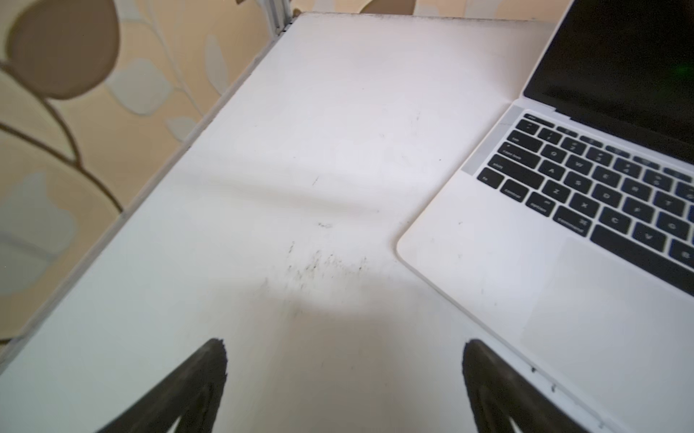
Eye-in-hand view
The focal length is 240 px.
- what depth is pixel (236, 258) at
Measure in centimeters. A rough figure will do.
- Maybe 19 cm.
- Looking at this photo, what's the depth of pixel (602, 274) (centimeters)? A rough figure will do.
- 15 cm, roughly.
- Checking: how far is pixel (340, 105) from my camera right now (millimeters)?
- Close to 279 mm.
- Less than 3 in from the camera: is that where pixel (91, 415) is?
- No
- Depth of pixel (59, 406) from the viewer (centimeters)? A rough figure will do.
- Somewhere near 15 cm.
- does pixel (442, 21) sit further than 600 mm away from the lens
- No
